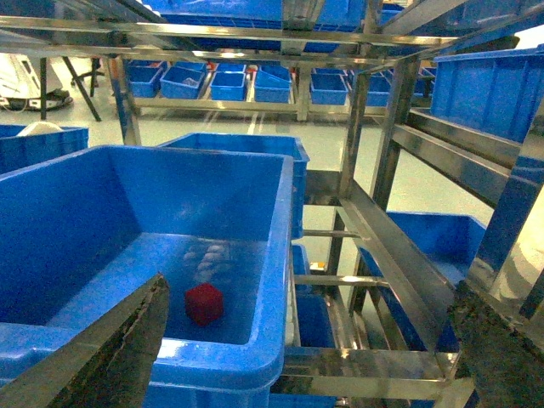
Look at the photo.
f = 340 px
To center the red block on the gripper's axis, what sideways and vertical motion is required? 10.6 cm left and 23.6 cm down
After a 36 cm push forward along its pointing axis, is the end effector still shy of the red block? no
